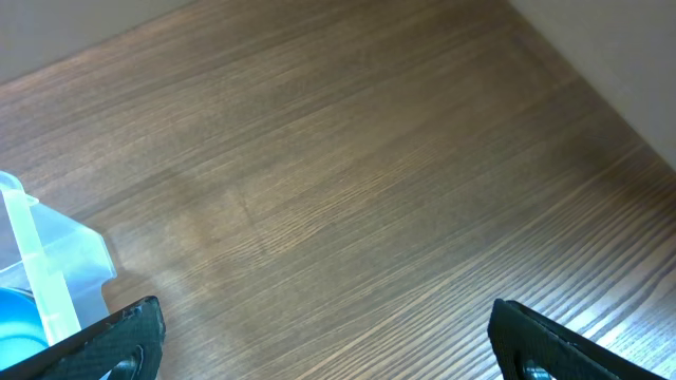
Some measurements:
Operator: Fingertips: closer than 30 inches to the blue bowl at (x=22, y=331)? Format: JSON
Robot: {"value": true}
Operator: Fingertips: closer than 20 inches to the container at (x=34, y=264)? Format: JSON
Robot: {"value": true}
